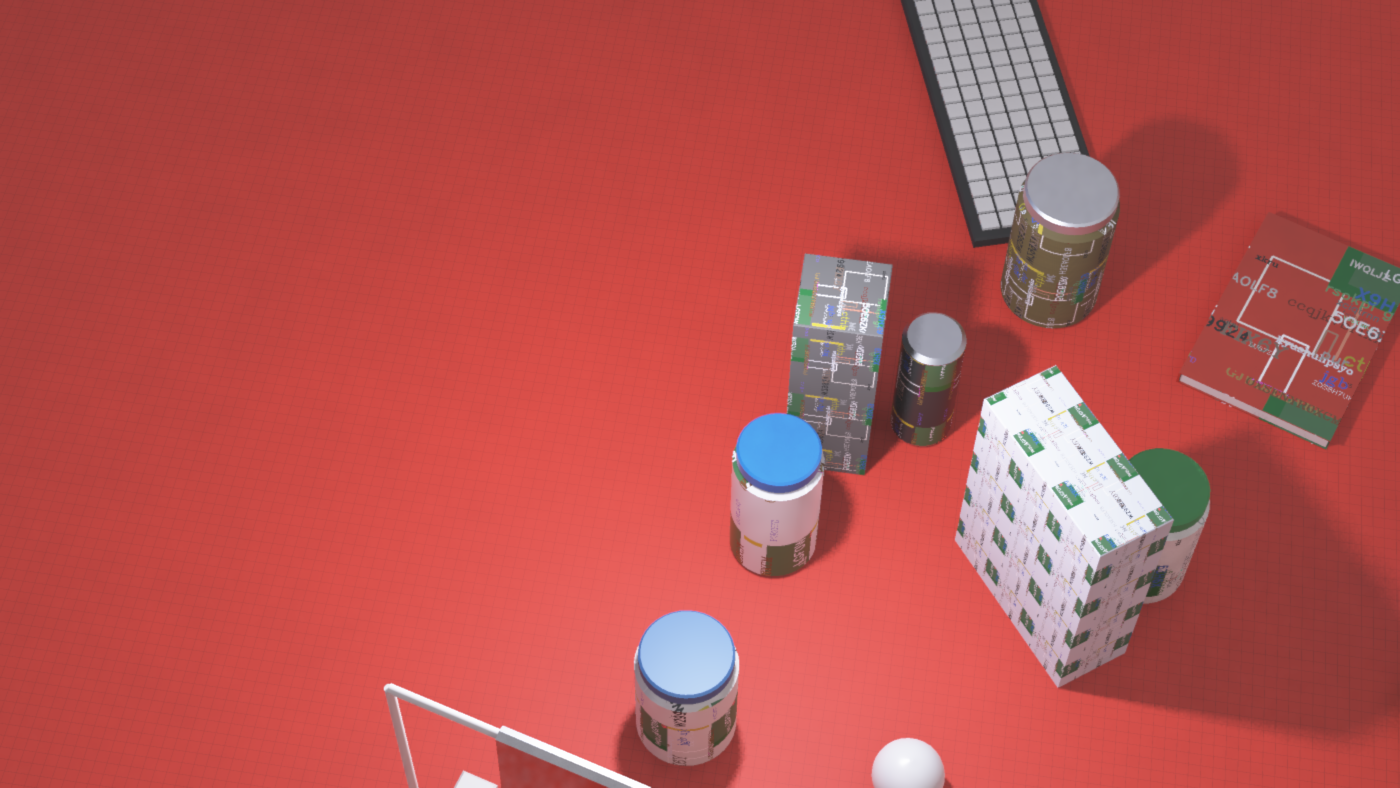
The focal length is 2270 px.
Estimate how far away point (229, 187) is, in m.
2.11
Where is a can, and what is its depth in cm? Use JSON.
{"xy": [927, 378], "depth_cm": 186.9}
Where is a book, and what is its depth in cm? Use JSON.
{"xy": [1294, 330], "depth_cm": 201.4}
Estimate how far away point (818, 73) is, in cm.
219.3
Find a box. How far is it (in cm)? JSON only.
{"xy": [838, 354], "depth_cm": 179.9}
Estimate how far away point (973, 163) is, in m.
2.11
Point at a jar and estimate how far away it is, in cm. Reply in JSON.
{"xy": [775, 494], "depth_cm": 178.0}
